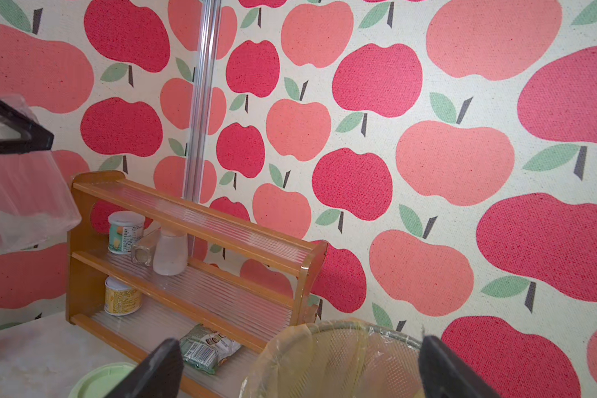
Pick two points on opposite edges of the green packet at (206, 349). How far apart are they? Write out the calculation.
Physical size ≈ 10.4 cm
Edge pixels: (182, 337), (225, 360)
Size in pixels = √((225 − 182)² + (360 − 337)²) = 49 px
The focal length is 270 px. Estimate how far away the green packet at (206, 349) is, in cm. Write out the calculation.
Depth = focal length × physical size ÷ size in pixels = 270 × 10.4 ÷ 49 = 57.3 cm
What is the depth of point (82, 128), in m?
0.623
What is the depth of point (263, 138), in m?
0.732
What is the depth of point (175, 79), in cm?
76.8
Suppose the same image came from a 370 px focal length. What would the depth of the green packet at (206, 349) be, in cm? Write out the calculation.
Depth = focal length × physical size ÷ size in pixels = 370 × 10.4 ÷ 49 = 78.5 cm
